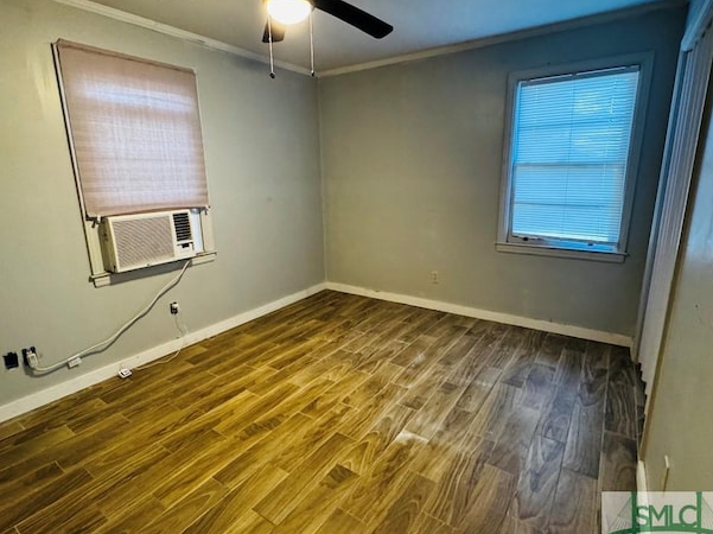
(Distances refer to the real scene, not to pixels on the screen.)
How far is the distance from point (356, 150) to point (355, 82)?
70cm

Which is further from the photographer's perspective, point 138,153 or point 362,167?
point 362,167

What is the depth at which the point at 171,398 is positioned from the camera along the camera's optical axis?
252 cm

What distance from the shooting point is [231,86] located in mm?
3327

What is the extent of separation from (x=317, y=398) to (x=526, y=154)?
2.65 meters

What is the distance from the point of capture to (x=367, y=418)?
2.27 meters

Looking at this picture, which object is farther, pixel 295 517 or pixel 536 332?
pixel 536 332

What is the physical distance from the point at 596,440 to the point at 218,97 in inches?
145

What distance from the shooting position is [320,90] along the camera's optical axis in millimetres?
4224

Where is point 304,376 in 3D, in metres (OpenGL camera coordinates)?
(-0.38, -0.80, -2.75)

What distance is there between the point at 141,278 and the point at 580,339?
3.66 m

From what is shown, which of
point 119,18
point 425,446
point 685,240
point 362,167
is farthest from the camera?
point 362,167

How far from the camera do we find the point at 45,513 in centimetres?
167

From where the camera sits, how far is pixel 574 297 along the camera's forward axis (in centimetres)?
326

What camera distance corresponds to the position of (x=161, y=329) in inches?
121

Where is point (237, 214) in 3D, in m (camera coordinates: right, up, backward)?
(-1.14, 0.51, -3.56)

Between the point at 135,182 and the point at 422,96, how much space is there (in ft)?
8.75

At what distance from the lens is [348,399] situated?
2469 mm

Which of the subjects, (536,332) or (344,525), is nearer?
(344,525)

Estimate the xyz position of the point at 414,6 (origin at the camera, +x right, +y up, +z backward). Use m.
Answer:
(0.40, 1.78, -2.54)

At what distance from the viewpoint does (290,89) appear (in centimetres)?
390

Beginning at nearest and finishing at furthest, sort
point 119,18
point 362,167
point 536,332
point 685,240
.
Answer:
point 685,240 → point 119,18 → point 536,332 → point 362,167

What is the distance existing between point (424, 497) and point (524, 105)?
3065 millimetres
